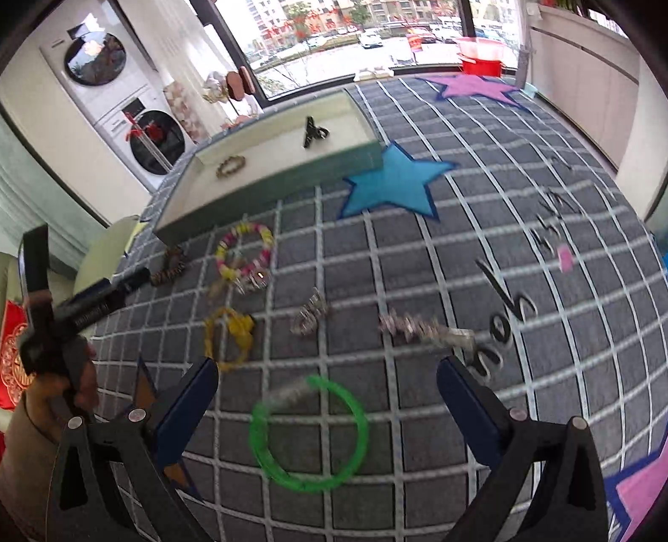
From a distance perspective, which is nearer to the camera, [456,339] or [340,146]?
[456,339]

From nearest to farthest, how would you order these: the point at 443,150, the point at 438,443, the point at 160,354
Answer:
the point at 438,443 → the point at 160,354 → the point at 443,150

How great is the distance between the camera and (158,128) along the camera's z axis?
1256 millimetres

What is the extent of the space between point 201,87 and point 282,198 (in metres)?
1.937

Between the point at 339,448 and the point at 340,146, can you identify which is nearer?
the point at 339,448

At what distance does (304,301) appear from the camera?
19.2cm

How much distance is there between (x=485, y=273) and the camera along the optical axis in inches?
6.33

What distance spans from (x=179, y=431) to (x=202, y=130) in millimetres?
2159

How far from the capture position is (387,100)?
13.70 inches

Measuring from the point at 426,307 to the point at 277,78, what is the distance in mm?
2231

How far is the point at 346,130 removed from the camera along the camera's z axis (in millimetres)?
315

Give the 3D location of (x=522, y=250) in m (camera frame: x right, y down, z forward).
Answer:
(0.143, -0.018, 0.160)

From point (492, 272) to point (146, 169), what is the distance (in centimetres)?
173.9

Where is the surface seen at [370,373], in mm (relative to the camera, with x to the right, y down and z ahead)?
(23, 63, 150)

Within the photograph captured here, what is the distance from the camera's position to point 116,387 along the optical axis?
0.202 meters

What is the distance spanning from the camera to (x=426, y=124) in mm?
281

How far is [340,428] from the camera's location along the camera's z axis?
135 millimetres

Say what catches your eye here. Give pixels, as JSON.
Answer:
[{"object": "green ring", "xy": [308, 434]}]
